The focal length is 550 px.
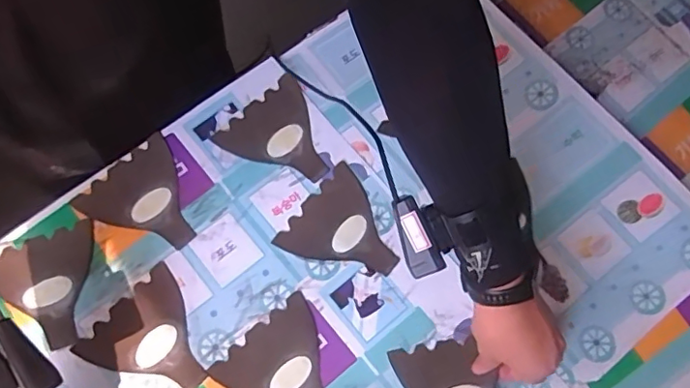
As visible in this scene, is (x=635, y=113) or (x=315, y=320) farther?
(x=635, y=113)

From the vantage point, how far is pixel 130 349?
1.851 feet

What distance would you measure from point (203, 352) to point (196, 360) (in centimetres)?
1.0

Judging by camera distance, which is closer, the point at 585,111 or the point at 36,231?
the point at 36,231

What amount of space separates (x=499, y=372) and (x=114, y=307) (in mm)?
410

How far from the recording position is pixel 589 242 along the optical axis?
2.089 ft

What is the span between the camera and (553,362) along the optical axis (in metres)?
0.488

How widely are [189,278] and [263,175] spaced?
14.5 centimetres

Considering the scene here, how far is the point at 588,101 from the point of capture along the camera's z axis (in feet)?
2.237

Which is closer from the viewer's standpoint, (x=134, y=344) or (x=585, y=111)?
(x=134, y=344)

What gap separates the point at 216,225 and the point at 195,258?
0.142 feet

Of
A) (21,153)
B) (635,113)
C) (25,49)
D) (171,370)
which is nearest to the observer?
(25,49)

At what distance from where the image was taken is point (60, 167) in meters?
0.693

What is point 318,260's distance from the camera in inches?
24.01

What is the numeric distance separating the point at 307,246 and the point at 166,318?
6.70 inches

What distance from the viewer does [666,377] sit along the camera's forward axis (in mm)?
589

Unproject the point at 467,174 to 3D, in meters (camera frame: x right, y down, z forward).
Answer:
(0.095, -0.014, 0.427)

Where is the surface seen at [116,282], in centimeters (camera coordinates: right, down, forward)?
(-24.8, 9.7, 58.7)

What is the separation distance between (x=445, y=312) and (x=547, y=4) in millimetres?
459

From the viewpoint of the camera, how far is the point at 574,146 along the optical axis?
670 millimetres

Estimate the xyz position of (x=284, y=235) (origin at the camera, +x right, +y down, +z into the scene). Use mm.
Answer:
(-69, 48, 616)

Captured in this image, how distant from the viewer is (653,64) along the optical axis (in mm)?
748

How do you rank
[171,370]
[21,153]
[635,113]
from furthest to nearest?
[635,113] > [21,153] > [171,370]
